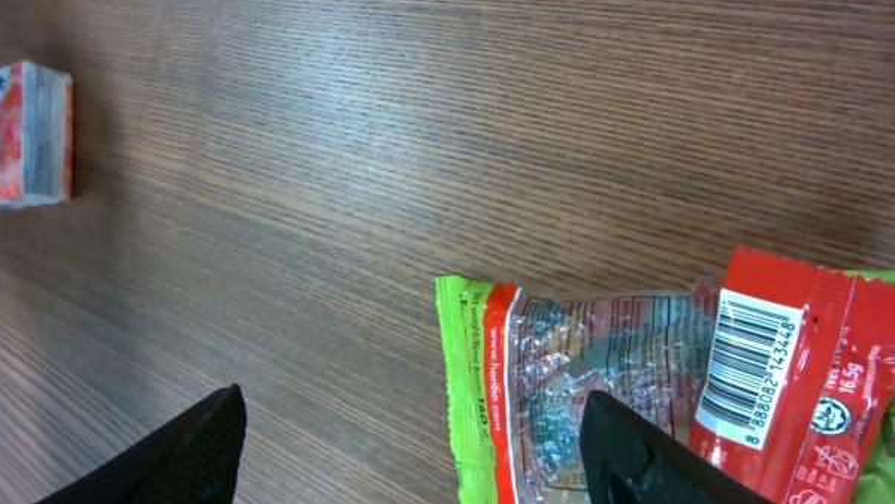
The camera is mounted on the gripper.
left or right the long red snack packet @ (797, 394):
right
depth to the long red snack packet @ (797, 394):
4 inches
